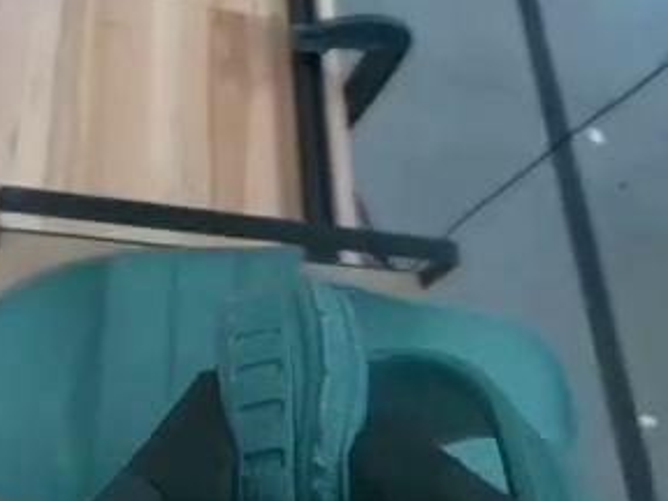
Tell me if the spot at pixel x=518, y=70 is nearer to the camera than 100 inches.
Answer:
yep
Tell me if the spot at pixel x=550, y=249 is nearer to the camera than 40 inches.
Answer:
nope
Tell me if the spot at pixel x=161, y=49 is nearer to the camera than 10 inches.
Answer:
nope
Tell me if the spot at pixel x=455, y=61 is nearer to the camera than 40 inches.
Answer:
nope
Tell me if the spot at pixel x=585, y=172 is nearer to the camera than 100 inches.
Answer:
yep
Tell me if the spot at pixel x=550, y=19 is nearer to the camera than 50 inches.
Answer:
nope
